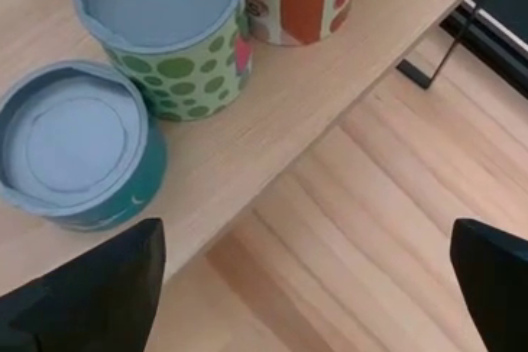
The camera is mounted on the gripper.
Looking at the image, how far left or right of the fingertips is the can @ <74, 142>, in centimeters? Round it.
left: 9

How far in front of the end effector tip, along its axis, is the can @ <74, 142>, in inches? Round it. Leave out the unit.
3

